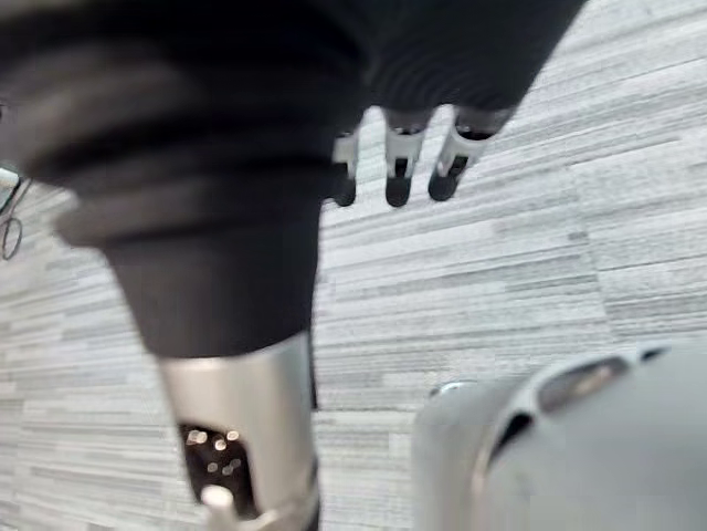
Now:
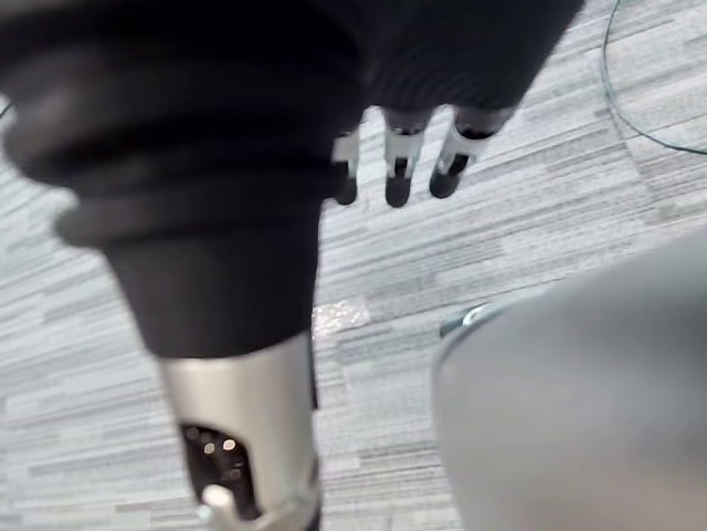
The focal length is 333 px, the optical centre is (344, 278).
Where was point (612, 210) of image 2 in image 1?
[568, 347]
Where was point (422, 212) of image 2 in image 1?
[380, 308]
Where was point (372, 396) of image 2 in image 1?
hidden
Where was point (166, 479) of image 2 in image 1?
[129, 508]
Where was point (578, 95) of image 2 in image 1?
[554, 213]
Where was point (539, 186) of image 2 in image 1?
[497, 304]
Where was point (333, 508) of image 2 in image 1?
out of view
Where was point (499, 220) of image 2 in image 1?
[452, 332]
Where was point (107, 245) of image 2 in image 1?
on the gripper
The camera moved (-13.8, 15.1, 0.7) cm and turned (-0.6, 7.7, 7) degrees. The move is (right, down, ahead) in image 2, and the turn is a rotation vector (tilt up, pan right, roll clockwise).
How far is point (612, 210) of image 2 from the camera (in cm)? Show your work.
In image 1: (568, 347)
Lens distortion: small
With the camera's turn undone = (568, 347) rotated by (0.6, -7.7, -7) degrees = (514, 315)
Disparity in y = 315 - 210 = 105 px
Pixels from centre = 315 - 278 = 37 px
Depth = (focal length * move down - pixels from centre * move ahead) / disparity = (333 * 15.1 - 37 * 0.7) / 105 = (5028.3 - 25.9) / 105 = 5002.4 / 105 = 47.6 cm
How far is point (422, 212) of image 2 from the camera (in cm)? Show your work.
In image 1: (380, 308)
Lens distortion: small
With the camera's turn undone = (380, 308) rotated by (0.6, -7.7, -7) degrees = (338, 302)
Disparity in y = 302 - 212 = 90 px
Pixels from centre = 302 - 278 = 24 px
Depth = (focal length * move down - pixels from centre * move ahead) / disparity = (333 * 15.1 - 24 * 0.7) / 90 = (5028.3 - 16.8) / 90 = 5011.5 / 90 = 55.7 cm
